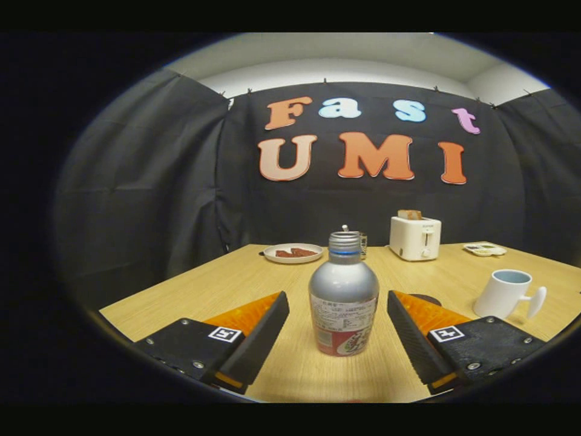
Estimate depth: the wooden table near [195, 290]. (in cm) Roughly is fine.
around 37 cm
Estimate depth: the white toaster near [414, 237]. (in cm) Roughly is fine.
around 48 cm
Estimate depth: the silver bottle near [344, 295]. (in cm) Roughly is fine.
around 15 cm
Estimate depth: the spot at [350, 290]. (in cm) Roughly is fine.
around 15 cm
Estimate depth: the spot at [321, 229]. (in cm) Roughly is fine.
around 86 cm
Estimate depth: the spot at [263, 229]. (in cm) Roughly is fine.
around 95 cm
